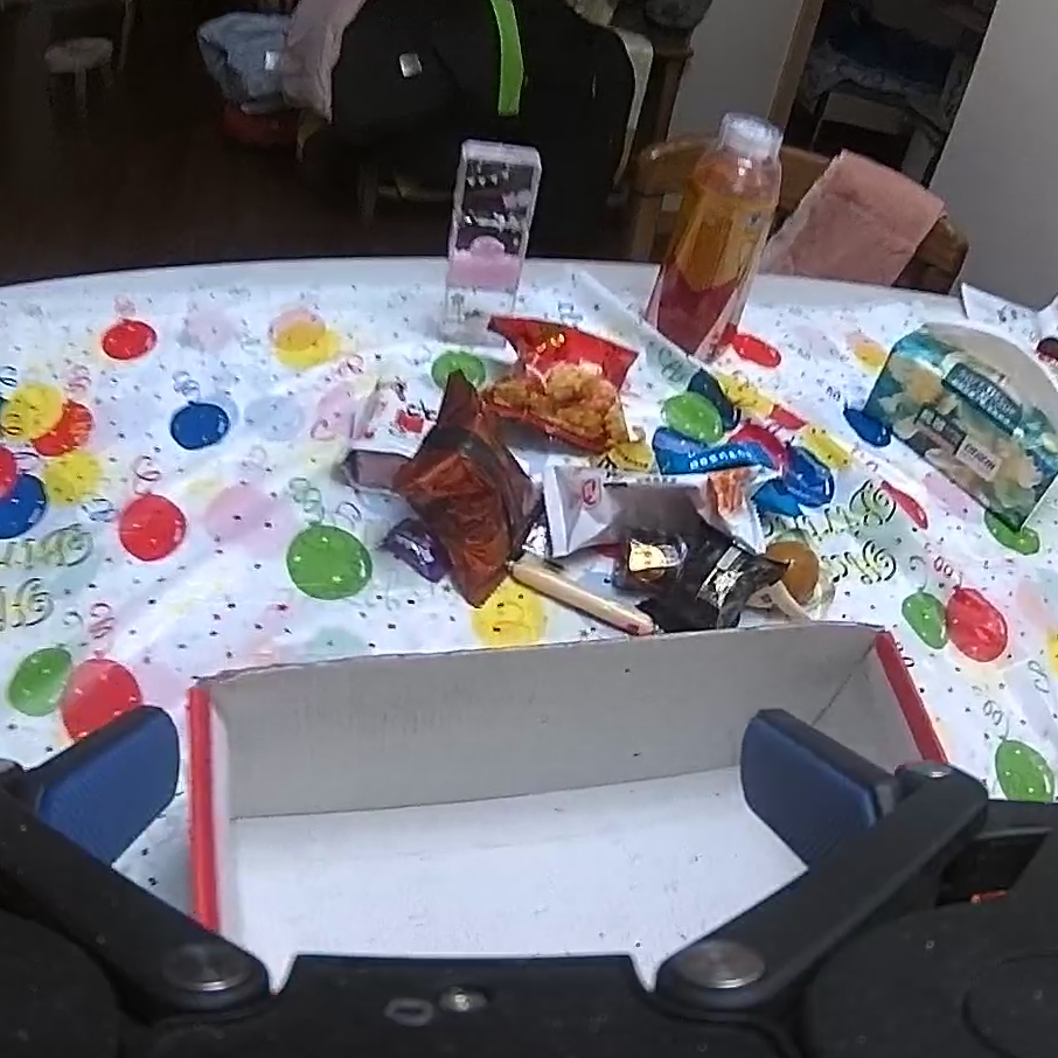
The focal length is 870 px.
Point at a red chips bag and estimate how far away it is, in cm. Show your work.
Location: (564, 384)
Opposite edges: (553, 436), (565, 325)
Apparent span = √((565 − 553)² + (436 − 325)²) = 112 px
Actual span ≈ 7.1 cm
Depth = focal length × actual span / apparent span = 870 × 7.1 / 112 = 55.2 cm
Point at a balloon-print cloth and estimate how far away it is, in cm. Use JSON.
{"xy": [90, 505], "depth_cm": 47.4}
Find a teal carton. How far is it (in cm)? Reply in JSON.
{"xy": [960, 389], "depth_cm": 55.7}
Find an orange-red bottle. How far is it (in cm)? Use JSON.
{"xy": [726, 210], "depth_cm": 56.2}
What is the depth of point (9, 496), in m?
0.469
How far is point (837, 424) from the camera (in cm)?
61.8
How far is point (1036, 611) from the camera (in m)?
0.506
